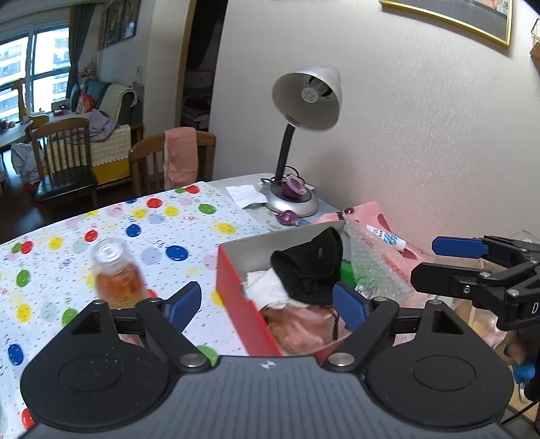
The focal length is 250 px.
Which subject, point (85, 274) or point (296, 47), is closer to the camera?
point (85, 274)

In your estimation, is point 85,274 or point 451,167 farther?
point 451,167

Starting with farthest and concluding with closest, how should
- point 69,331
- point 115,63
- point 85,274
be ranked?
point 115,63
point 85,274
point 69,331

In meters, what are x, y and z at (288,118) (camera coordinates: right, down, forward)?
(0.043, -0.216, 0.486)

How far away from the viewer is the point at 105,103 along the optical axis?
5.702 ft

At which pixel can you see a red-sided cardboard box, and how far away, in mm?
[241,297], 324 mm

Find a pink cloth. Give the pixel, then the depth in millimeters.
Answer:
[297,324], 306 millimeters

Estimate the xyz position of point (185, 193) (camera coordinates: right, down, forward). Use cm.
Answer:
(-22.6, -8.4, 66.9)

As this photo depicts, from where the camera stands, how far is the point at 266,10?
69.8 cm

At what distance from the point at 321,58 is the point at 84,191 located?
4.510ft

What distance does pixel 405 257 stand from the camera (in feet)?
1.929

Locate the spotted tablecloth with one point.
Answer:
(101,230)

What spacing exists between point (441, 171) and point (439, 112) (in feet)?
0.503

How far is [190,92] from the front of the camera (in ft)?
10.825

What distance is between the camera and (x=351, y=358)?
57 millimetres

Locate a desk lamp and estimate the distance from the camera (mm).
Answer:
(304, 101), 457 mm

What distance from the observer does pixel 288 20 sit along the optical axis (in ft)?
2.183

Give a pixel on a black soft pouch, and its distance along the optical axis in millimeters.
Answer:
[307,267], 363 millimeters

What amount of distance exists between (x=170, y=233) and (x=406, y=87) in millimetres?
693

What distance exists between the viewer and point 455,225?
0.543 meters

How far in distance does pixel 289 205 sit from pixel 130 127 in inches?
64.18

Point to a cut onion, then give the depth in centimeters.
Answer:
[293, 185], 66.0 centimeters

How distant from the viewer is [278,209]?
66.6 cm
